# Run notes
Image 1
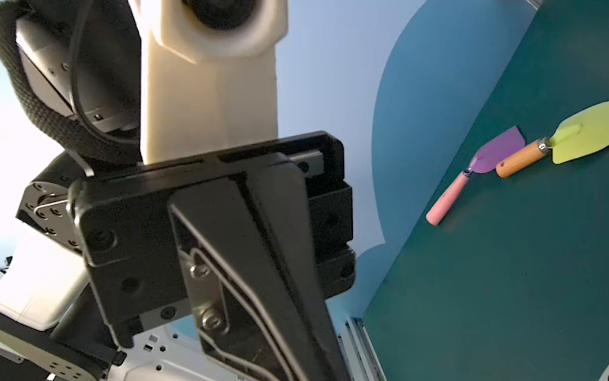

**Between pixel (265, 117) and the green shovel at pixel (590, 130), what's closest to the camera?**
pixel (265, 117)

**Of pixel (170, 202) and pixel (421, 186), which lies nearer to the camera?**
pixel (170, 202)

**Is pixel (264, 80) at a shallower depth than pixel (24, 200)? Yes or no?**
Yes.

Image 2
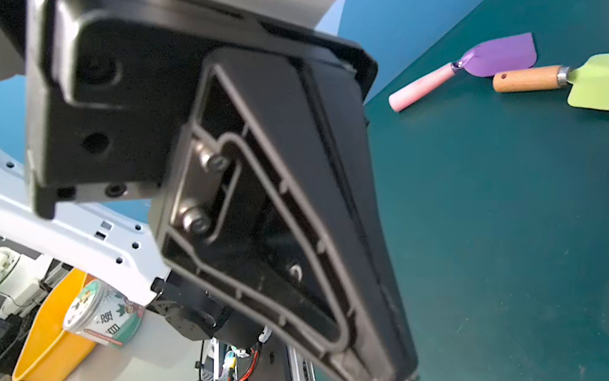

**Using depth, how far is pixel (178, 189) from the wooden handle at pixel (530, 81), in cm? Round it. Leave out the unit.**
43

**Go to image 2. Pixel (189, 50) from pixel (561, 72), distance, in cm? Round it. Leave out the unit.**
42

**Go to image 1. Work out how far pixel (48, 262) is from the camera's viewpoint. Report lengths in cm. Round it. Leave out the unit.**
34

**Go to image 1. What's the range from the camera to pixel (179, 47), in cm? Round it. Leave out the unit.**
11

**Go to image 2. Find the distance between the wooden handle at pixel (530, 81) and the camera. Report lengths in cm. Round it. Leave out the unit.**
42

